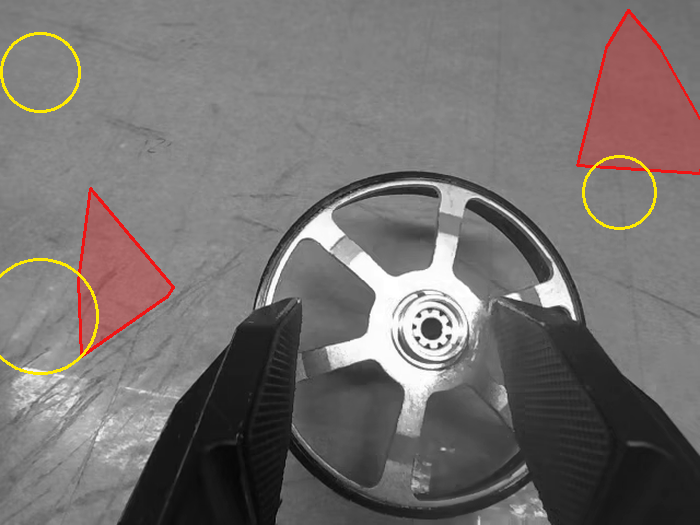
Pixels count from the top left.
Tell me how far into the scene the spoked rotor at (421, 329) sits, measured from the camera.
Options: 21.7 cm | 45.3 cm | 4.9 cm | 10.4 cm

10.4 cm

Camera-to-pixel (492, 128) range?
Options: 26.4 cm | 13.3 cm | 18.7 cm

18.7 cm

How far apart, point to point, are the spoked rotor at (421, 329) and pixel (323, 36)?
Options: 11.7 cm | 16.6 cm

16.6 cm

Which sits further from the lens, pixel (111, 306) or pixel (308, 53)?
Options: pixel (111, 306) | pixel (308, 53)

pixel (308, 53)

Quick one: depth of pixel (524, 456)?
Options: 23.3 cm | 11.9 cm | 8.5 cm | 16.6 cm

8.5 cm

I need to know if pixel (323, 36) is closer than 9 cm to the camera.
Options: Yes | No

No

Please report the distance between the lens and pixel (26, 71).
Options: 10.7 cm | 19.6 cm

19.6 cm

